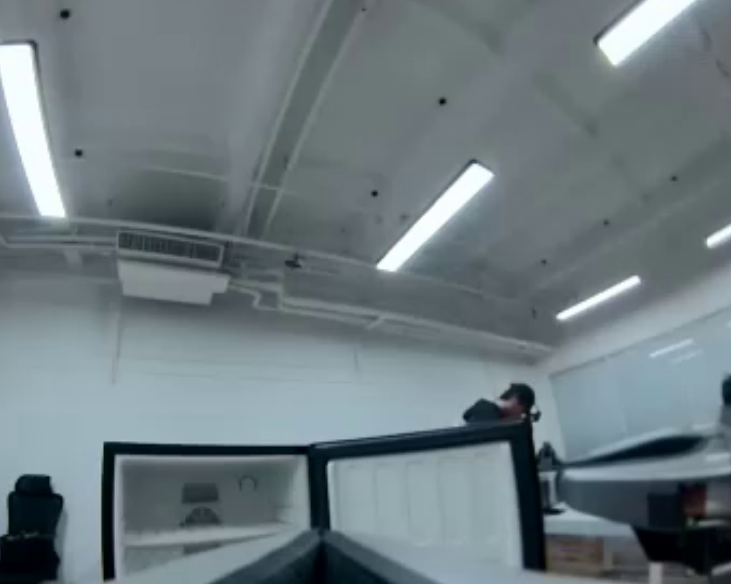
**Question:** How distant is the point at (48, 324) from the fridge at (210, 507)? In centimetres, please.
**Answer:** Just about 323.9 cm.

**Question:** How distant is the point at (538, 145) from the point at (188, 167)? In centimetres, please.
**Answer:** Just about 309.8 cm.

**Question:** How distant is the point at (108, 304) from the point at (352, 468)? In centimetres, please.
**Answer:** Just about 343.7 cm.

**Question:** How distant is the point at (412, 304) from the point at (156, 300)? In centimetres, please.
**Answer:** Just about 310.0 cm.

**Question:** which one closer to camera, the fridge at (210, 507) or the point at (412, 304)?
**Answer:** Closer: the fridge at (210, 507)

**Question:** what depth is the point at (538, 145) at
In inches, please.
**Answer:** 117.2 in, roughly.

